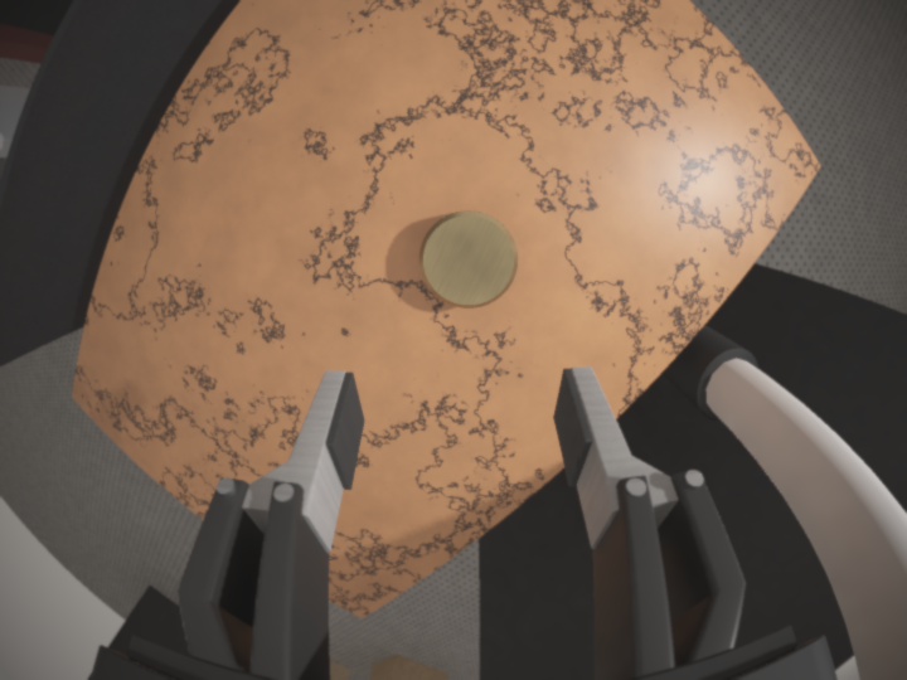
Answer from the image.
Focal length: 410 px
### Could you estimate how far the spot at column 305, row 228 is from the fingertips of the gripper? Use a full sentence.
The distance from the fingertips to the spot at column 305, row 228 is 314 millimetres.

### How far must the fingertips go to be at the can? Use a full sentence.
The can is located 235 millimetres from the end effector's fingertips.

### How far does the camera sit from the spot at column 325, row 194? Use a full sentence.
Relative to the camera, the spot at column 325, row 194 sits at a depth of 357 millimetres.

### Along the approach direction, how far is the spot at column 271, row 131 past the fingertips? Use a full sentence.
The fingertips would draw level with the spot at column 271, row 131 after a forward move of 307 millimetres.

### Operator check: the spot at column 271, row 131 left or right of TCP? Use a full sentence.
Compared with the jaws, the spot at column 271, row 131 is off to the left.

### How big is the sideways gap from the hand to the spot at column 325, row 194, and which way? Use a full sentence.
To be in line with the spot at column 325, row 194, the fingertips should slide 122 millimetres to the left.

